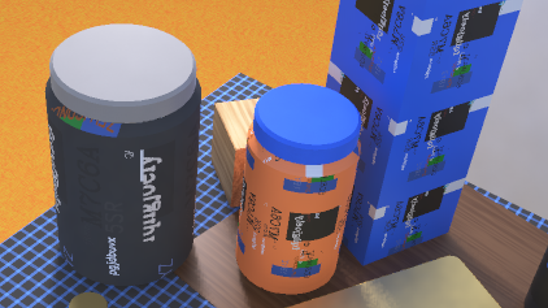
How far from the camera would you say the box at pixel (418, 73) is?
494 millimetres
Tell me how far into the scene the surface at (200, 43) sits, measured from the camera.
2364 millimetres
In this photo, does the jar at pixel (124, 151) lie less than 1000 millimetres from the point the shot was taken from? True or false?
True
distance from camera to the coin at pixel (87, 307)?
537 millimetres
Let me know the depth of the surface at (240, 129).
605 millimetres
